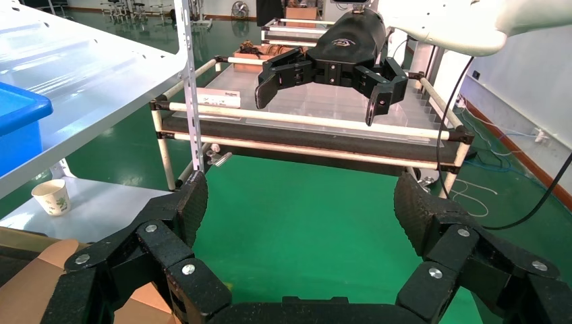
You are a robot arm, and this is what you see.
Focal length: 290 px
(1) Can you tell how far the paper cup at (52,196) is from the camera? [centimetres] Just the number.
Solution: 72.4
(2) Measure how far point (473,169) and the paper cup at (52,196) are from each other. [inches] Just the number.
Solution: 99.4
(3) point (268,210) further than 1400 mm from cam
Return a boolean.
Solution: False
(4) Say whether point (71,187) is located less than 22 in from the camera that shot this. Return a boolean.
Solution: False
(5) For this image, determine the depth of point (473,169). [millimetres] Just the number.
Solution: 2237
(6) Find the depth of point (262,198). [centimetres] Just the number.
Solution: 69.3
